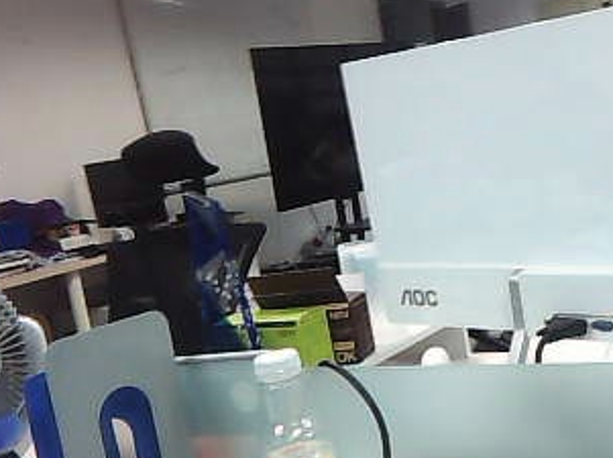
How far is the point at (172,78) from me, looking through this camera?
5.45 m.
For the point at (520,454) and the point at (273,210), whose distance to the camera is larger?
The point at (273,210).
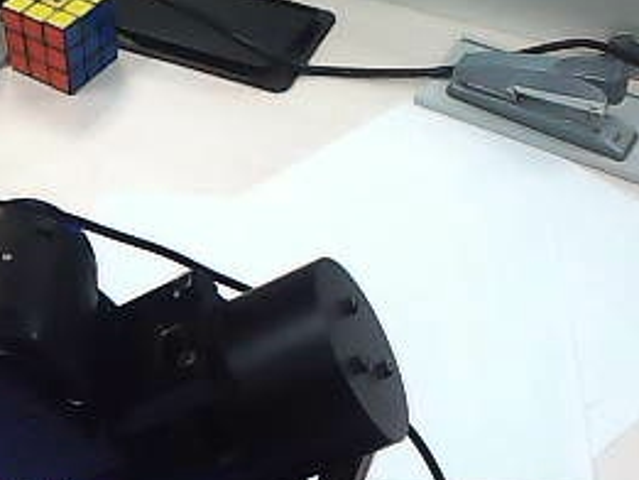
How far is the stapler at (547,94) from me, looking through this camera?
0.78 m.
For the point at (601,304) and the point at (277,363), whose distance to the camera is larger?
The point at (601,304).
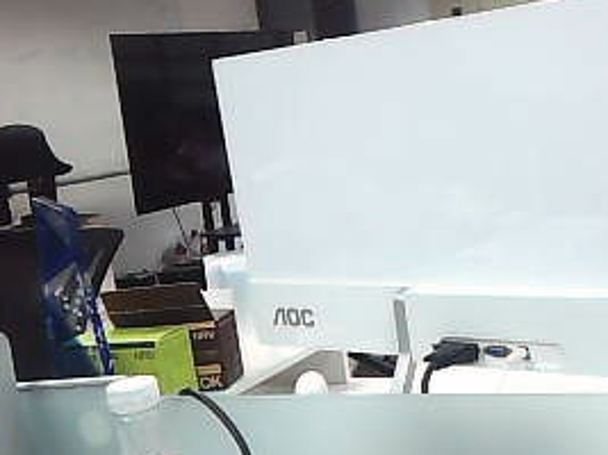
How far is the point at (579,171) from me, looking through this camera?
0.86 m.
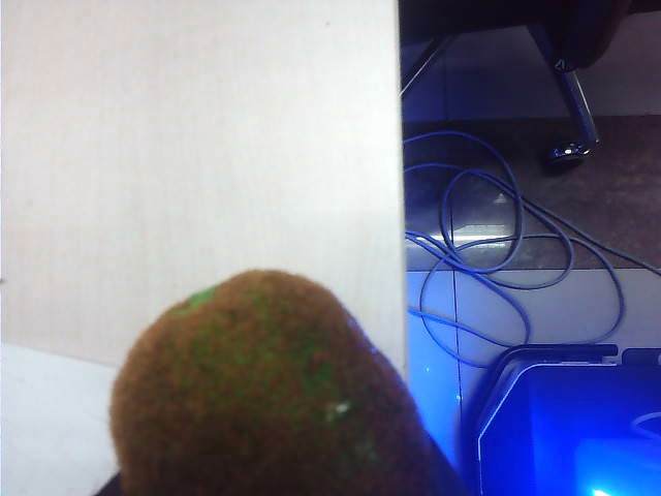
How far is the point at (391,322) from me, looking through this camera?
0.15 m.
